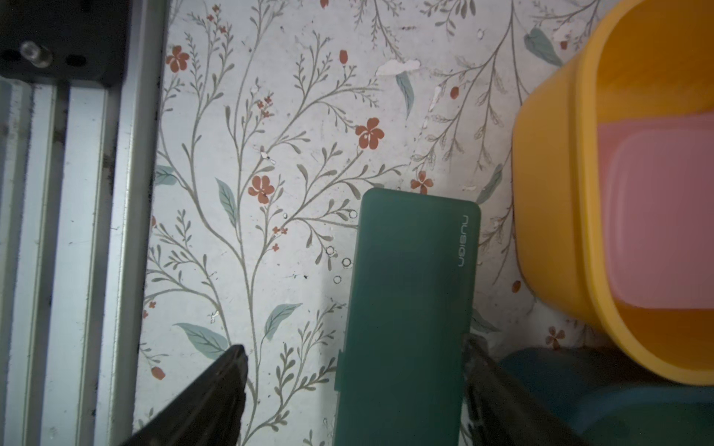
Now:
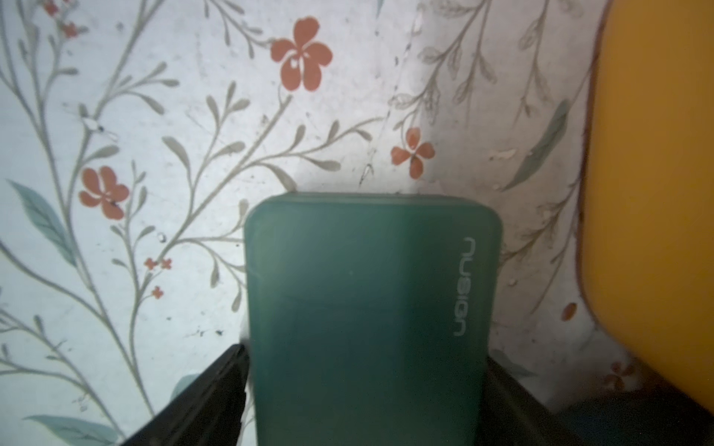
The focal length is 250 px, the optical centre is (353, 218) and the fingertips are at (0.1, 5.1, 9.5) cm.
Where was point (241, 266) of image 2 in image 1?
[325, 236]
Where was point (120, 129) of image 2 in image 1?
[277, 159]
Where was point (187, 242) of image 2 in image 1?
[298, 220]
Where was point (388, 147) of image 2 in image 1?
[409, 179]
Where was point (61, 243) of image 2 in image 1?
[231, 213]
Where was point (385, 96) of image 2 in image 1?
[408, 155]
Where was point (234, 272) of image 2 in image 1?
[320, 240]
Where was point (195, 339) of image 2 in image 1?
[290, 279]
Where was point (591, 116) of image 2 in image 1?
[514, 173]
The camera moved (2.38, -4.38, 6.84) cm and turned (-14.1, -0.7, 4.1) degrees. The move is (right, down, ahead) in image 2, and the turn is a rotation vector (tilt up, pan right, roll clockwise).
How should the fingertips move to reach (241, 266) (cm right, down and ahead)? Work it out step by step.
Same point in image 1: (325, 236)
Lens distortion: small
Without the rotation = (325, 236) rotated by (14.1, 0.7, -4.1) degrees = (327, 176)
Disparity in y = 176 - 266 = -90 px
Pixels from centre = 176 - 218 = -42 px
Depth = (focal length * move down - pixels from centre * move ahead) / disparity = (250 * (-4.38) - (-42) * 6.84) / (-90) = (-1095 - (-287.28)) / (-90) = -807.72 / (-90) = 9.0 cm
Right of the camera = (x - centre x) * depth / focal length = (241 - 353) * 9.0 / 250 = -4.0 cm
Down from the camera = (y - centre y) * depth / focal length = (266 - 218) * 9.0 / 250 = 1.7 cm
From the fingertips = (right, down, depth) - fingertips = (-4.0, 1.7, 9.0) - (0.1, 5.1, 9.5) = (-4.1, -3.4, -0.5) cm
Would the fingertips close on that exact spot? no
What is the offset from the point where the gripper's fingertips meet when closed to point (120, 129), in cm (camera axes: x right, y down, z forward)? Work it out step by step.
Same point in image 1: (277, 159)
Lens distortion: small
Without the rotation = (277, 159) rotated by (14.1, 0.7, -4.1) degrees = (267, 95)
Disparity in x = 267 - 120 = 147 px
Pixels from centre = 267 - 353 = -86 px
Depth = (focal length * move right - pixels from centre * move ahead) / disparity = (250 * 2.38 - (-86) * 6.84) / 147 = (595 - (-588.24)) / 147 = 1183.24 / 147 = 8.0 cm
Right of the camera: about -7.5 cm
Down from the camera: about -2.7 cm
From the fingertips = (right, down, depth) - fingertips = (-7.5, -2.7, 8.0) - (0.1, 5.1, 9.5) = (-7.6, -7.8, -1.5) cm
Would the fingertips close on that exact spot? no
